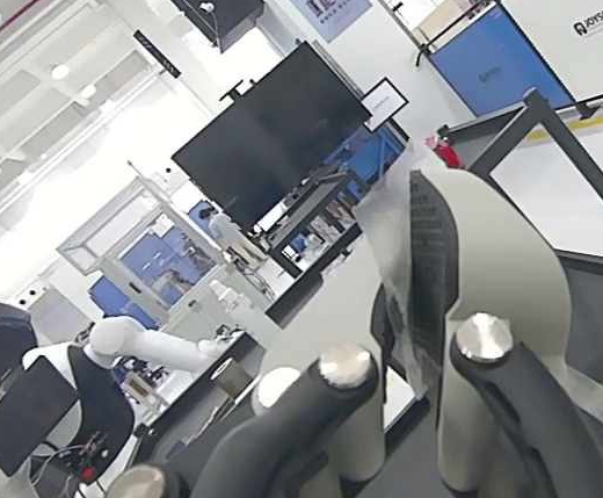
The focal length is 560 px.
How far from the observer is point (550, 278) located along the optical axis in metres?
0.10

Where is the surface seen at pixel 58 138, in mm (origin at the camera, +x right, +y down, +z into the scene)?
(-2255, -1030, 5798)

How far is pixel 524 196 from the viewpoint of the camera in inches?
122.09

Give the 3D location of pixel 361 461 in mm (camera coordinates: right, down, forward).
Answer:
(10, 33, 90)

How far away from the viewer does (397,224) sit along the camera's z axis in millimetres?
116

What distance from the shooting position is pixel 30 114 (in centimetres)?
574.4

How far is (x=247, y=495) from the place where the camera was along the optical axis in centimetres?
7.4

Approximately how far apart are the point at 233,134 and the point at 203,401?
283.5cm

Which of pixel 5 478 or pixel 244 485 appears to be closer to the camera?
pixel 244 485

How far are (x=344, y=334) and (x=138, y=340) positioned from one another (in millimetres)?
1634

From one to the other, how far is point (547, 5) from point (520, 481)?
3.52m

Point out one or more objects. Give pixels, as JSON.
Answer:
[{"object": "film", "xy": [401, 258]}]

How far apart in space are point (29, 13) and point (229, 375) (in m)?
4.88

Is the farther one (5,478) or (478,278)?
(5,478)

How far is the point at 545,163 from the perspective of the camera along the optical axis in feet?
10.62

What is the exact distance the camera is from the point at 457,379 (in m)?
0.09

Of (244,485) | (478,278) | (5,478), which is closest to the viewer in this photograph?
(244,485)

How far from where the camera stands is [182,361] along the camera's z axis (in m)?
1.65
